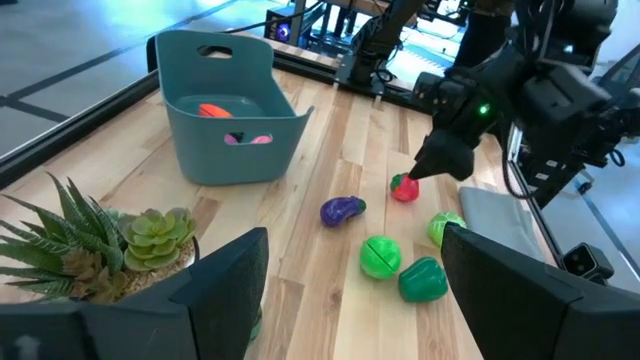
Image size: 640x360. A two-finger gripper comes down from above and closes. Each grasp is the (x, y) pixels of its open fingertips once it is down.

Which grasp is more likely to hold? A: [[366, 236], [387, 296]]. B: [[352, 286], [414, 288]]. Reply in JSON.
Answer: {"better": "A", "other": "slips"}

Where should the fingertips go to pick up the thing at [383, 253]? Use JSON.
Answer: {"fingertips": [[350, 248], [401, 279]]}

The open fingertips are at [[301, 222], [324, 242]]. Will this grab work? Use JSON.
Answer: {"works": false, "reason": "misses"}

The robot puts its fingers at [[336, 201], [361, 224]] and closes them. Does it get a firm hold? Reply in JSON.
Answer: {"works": true}

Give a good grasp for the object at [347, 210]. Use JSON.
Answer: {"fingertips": [[318, 205], [367, 216]]}

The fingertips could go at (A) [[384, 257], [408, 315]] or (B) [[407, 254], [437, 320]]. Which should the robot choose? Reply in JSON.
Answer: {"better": "B", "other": "slips"}

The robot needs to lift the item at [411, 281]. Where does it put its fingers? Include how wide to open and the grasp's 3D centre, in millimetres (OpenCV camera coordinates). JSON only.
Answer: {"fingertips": [[401, 258], [427, 316]], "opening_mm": 78, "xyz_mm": [108, 121, 385]}

